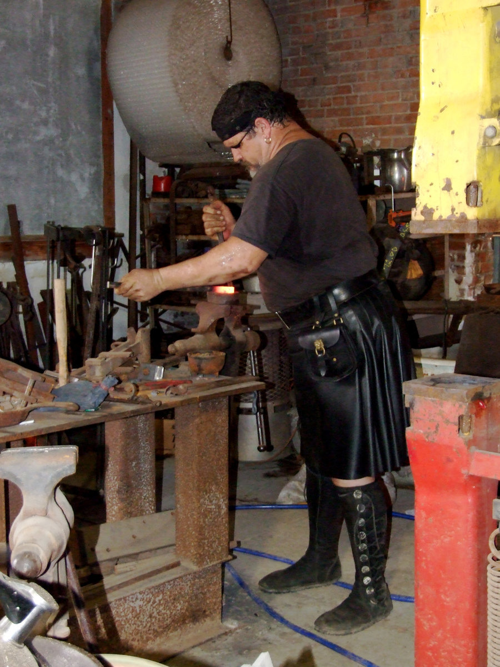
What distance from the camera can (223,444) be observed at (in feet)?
8.43

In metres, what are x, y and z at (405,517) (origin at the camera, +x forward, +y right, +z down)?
(3.61, 0.77, 0.91)

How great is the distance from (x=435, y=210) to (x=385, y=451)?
127 cm

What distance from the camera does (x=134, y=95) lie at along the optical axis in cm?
445

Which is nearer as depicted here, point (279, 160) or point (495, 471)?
point (495, 471)

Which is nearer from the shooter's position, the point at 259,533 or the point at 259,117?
the point at 259,117

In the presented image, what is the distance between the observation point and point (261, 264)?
2367 mm

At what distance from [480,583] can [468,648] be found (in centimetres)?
14

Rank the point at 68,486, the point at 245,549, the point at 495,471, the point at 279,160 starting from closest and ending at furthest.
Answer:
the point at 495,471 < the point at 279,160 < the point at 245,549 < the point at 68,486

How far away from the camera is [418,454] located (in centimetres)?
147

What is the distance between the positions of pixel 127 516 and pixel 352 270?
131 centimetres

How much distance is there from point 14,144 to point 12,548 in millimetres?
4123

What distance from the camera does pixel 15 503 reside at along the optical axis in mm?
2109

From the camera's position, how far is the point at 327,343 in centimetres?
242

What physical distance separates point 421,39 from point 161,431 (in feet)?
11.3

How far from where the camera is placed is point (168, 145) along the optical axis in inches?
182

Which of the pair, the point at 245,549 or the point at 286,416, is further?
the point at 286,416

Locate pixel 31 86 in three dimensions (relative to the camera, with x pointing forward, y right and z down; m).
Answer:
(4.86, -1.45, -1.65)

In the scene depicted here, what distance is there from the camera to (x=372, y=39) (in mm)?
5449

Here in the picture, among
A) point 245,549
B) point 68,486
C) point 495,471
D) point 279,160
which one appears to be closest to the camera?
point 495,471

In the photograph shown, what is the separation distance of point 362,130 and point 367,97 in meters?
0.24

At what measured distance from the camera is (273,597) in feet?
9.36

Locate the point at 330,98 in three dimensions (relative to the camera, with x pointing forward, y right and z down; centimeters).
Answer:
(568, 63, -183)
